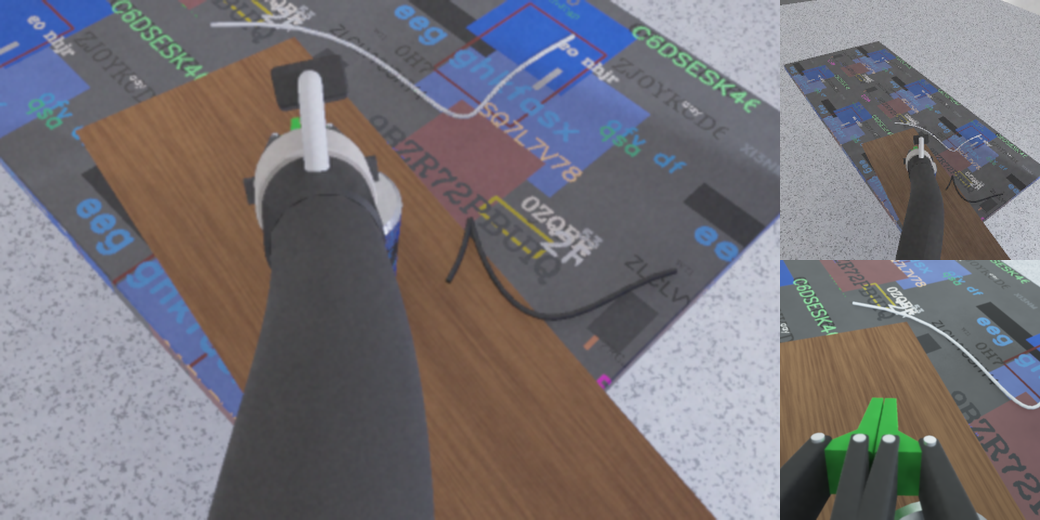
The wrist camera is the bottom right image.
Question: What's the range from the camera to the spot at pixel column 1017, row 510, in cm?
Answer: 20.7 cm.

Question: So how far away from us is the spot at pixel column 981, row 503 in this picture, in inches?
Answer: 8.1 in.

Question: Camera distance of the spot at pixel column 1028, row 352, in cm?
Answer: 33.5 cm.

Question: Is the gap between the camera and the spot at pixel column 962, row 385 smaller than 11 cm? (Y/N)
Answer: N.

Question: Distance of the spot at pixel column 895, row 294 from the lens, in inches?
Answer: 15.0 in.

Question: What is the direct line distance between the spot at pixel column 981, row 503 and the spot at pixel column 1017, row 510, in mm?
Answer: 33 mm.

